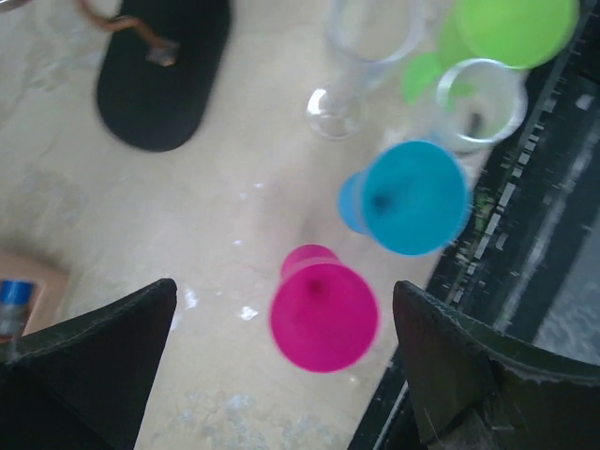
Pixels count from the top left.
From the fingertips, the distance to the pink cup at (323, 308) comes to 0.214 meters.
